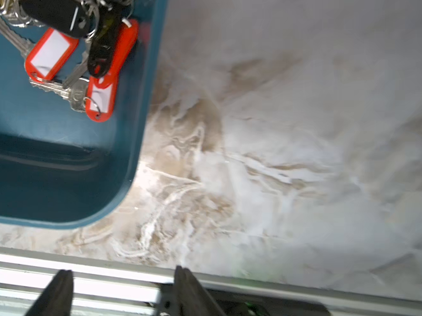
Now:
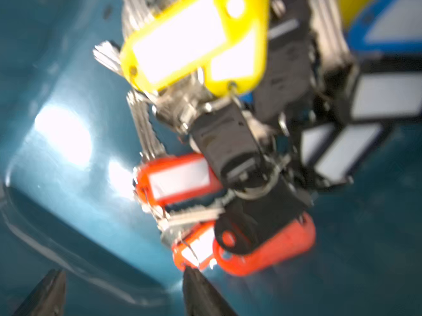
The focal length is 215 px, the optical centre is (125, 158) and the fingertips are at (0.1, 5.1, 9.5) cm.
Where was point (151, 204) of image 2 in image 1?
[46, 81]
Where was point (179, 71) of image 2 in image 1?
out of view
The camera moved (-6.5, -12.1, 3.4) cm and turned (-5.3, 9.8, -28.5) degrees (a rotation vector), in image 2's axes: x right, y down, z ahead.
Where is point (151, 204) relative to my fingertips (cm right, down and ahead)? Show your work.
Same point in image 1: (46, 81)
Lens distortion: small
With the camera's turn undone = (46, 81) rotated by (5.3, -9.8, 28.5) degrees = (56, 11)
Parallax in y = 11 − 204 = -193 px
Pixels from centre = 11 − 158 = -147 px
Depth = (focal length × move down − pixels from centre × move ahead) / parallax = (215 × (-12.1) − (-147) × 3.4) / (-193) = (-2601.5 − (-499.8)) / (-193) = -2101.7 / (-193) = 10.9 cm
Right of the camera = (x − centre x) × depth / focal length = (151 − 125) × 10.9 / 215 = 1.3 cm
Down from the camera = (y − centre y) × depth / focal length = (204 − 158) × 10.9 / 215 = 2.3 cm
Offset = (right, down, depth) − fingertips = (1.3, 2.3, 10.9) − (0.1, 5.1, 9.5) = (1.2, -2.8, 1.4) cm
Between the fingers? no
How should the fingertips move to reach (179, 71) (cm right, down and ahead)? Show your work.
Same point in image 1: out of view, so can't triangulate
Depth ≈ 8.4 cm
Right of the camera ≈ 2.1 cm
Down from the camera ≈ -3.2 cm
Offset = (right, down, depth) − fingertips = (2.1, -3.2, 8.4) − (0.1, 5.1, 9.5) = (2.0, -8.3, -1.1) cm
Between the fingers? no
